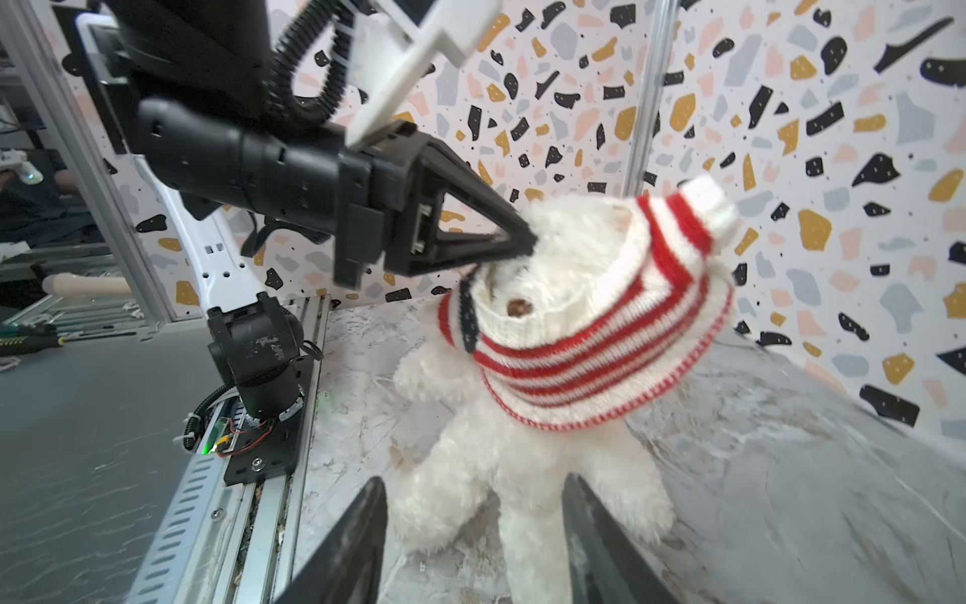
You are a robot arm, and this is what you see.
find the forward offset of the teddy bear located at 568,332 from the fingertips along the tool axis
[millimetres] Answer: 70 millimetres.
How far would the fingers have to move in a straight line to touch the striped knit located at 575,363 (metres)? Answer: Distance is 0.08 metres.
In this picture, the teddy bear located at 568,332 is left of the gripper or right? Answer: My answer: right.
